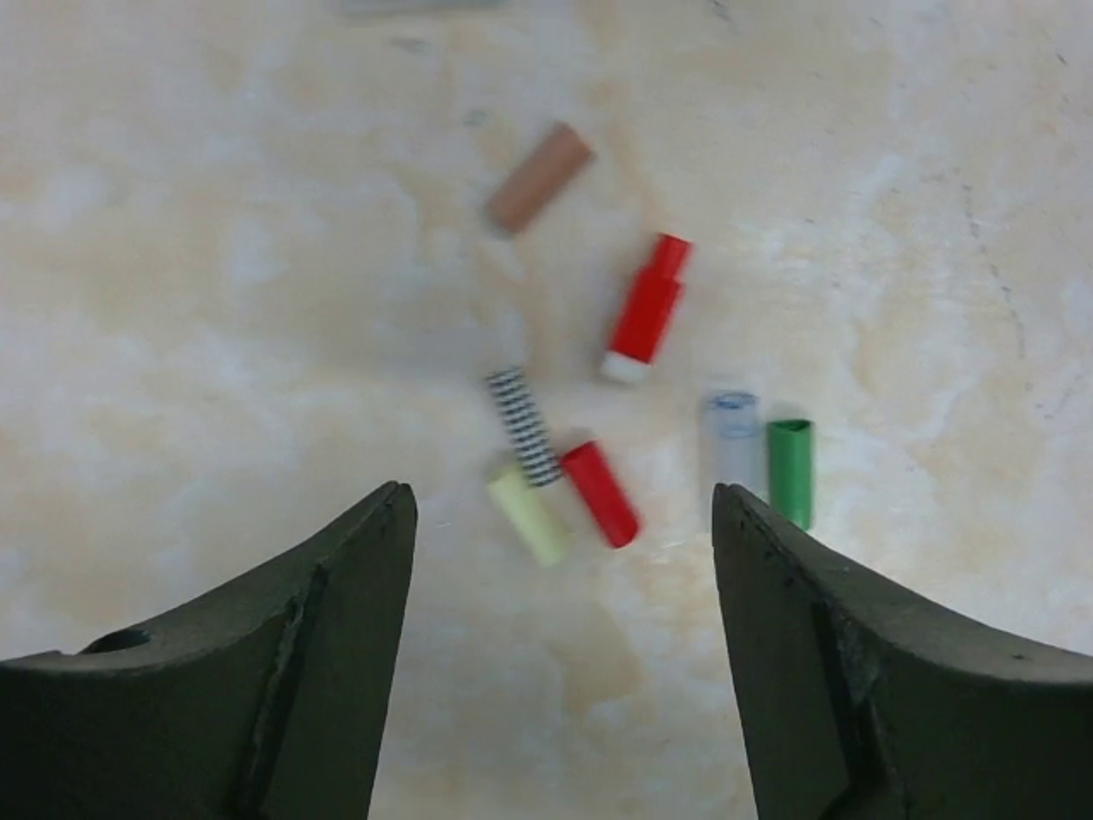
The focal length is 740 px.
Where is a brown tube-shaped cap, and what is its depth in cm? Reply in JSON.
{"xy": [562, 154], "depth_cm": 18.9}
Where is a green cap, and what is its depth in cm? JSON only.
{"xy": [788, 434], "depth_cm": 20.0}
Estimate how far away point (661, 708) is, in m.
0.235
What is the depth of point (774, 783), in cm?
10.6
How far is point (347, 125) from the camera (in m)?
0.202
